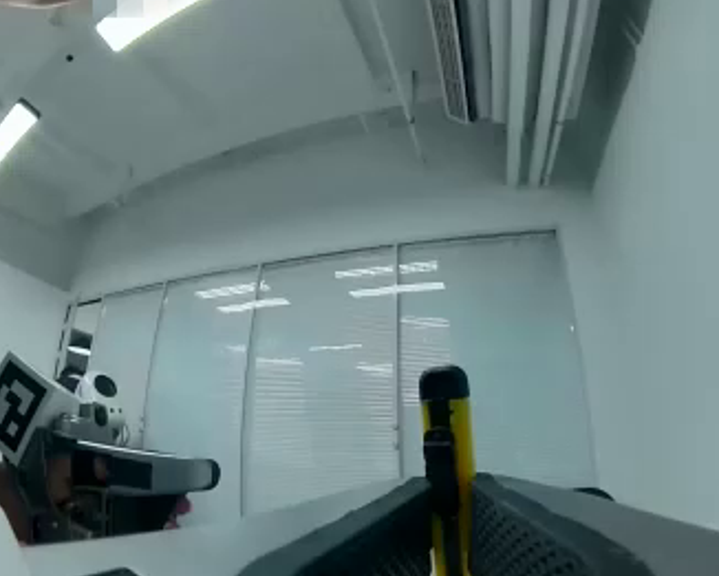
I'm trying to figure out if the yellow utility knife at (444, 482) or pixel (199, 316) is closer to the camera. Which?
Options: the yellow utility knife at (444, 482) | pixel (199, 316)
the yellow utility knife at (444, 482)
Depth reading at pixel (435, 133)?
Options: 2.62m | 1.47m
2.62m
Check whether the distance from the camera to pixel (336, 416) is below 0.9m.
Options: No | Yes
No
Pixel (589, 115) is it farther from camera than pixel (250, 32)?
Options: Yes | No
No
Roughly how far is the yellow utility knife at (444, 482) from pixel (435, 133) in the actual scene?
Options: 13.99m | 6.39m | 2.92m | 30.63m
2.92m
